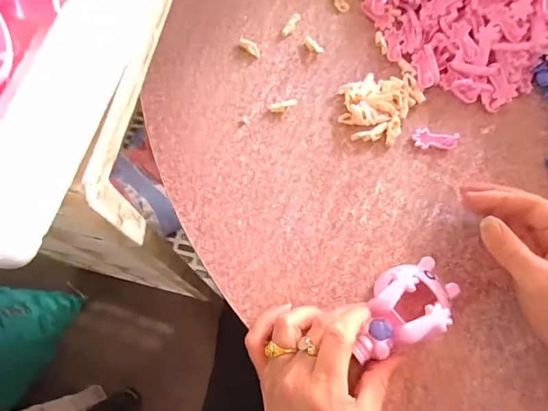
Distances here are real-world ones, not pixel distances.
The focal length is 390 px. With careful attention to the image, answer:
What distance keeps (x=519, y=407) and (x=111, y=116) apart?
37.2cm

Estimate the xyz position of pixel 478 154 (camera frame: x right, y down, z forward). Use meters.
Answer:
(0.197, -0.049, 0.372)

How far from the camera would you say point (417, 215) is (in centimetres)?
34.8

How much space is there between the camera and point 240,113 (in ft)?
1.218

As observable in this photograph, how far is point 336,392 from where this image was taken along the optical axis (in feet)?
0.810

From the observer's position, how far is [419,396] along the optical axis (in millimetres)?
301

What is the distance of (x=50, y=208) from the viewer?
229 mm

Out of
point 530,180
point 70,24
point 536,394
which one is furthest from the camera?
point 530,180

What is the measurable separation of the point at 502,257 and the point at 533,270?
0.83 inches

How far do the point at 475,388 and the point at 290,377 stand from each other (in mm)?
158

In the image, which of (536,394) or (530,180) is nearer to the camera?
(536,394)

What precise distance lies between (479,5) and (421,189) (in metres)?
0.191

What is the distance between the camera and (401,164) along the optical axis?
365mm

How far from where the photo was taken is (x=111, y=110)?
25.8cm

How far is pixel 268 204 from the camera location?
13.55 inches

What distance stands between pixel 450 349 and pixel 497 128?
21.7cm

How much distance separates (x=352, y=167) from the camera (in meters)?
0.360

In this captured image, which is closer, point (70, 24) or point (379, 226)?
point (70, 24)

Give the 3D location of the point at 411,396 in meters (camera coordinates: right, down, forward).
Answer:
(0.107, 0.149, 0.301)

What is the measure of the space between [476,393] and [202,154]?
302 millimetres

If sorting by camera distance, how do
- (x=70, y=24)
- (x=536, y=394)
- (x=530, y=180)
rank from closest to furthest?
(x=70, y=24) < (x=536, y=394) < (x=530, y=180)

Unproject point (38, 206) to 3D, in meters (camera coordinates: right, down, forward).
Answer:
(-0.135, 0.000, 0.221)
